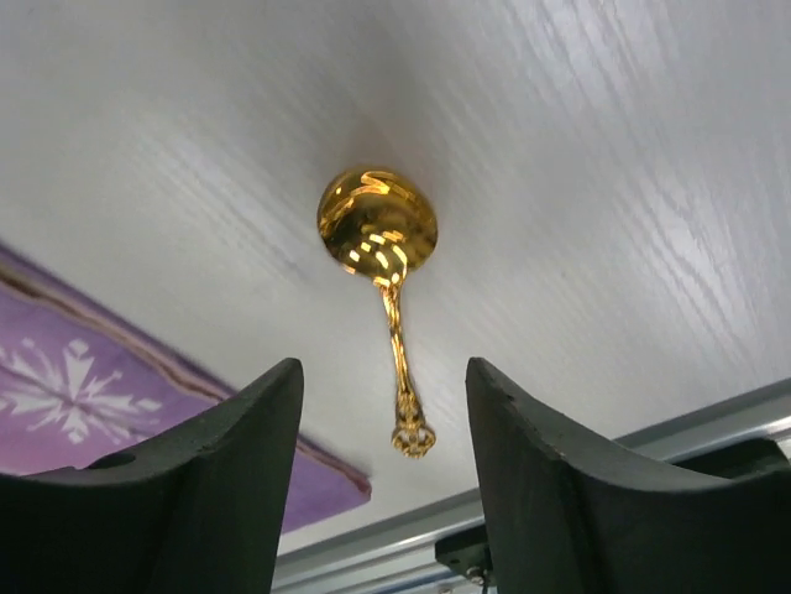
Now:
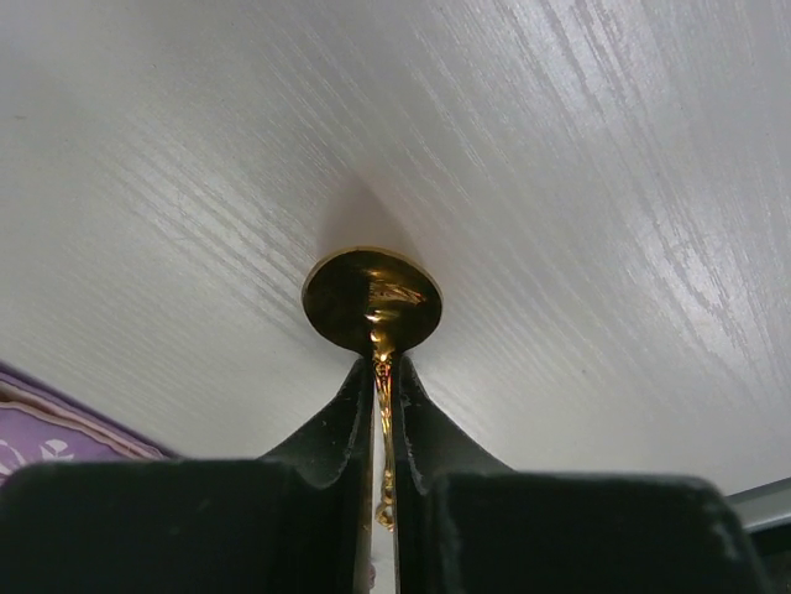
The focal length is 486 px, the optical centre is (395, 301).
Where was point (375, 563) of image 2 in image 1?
[370, 479]
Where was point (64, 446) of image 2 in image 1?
[86, 348]
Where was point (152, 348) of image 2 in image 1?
[170, 247]
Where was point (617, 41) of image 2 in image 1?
out of view
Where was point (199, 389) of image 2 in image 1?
[211, 291]
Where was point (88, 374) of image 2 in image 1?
[110, 273]
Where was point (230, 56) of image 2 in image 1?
out of view
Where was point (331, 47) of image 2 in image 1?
out of view
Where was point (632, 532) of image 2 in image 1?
on the gripper
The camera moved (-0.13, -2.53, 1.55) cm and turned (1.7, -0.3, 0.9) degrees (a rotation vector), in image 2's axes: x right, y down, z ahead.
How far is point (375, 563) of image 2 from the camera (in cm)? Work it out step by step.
In image 1: (370, 479)
Lens distortion: small
Without the rotation = (370, 479) rotated by (-1.7, 0.3, -0.9) degrees = (375, 496)
Parallax in y = 496 - 563 = -67 px
Pixels from centre = 496 - 301 = 195 px
Depth = (focal length × move down - pixels from centre × move ahead) / parallax = (486 × (-2.53) - 195 × 1.55) / (-67) = (-1229.58 - 302.25) / (-67) = -1531.83 / (-67) = 22.9 cm
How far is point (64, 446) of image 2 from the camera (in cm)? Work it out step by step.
In image 1: (86, 348)
Lens distortion: small
Without the rotation = (86, 348) rotated by (-1.7, 0.3, -0.9) degrees = (89, 367)
Parallax in y = 367 - 446 = -79 px
Pixels from centre = 367 - 301 = 66 px
Depth = (focal length × move down - pixels from centre × move ahead) / parallax = (486 × (-2.53) - 66 × 1.55) / (-79) = (-1229.58 - 102.3) / (-79) = -1331.88 / (-79) = 16.9 cm
